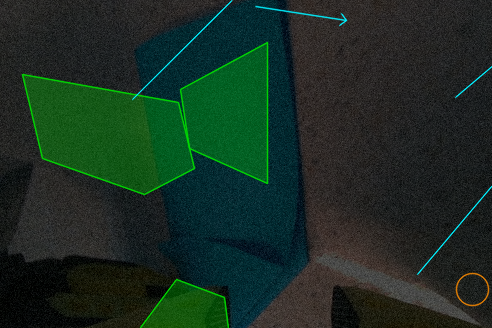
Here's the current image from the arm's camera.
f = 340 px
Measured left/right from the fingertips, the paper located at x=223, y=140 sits 2.4 cm to the left.
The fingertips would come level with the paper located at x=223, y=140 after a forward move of 7.0 cm.
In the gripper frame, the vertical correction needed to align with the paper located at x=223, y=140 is 2.2 cm up.
